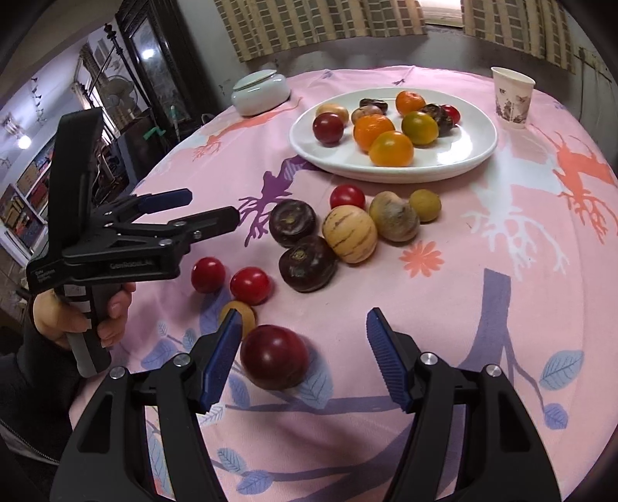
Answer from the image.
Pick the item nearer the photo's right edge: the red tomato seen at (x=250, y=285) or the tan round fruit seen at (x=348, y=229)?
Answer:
The tan round fruit
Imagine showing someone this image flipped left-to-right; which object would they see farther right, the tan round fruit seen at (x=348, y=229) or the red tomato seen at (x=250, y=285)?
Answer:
The red tomato
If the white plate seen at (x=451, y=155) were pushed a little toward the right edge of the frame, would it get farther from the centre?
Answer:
Yes
